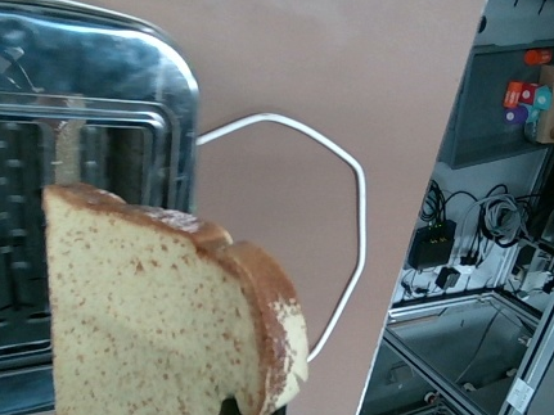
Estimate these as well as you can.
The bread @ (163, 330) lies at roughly 16.4 centimetres from the camera.
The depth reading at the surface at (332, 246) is 63.1 centimetres.
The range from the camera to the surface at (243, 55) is 48.6 centimetres.
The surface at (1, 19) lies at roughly 23.2 centimetres from the camera.
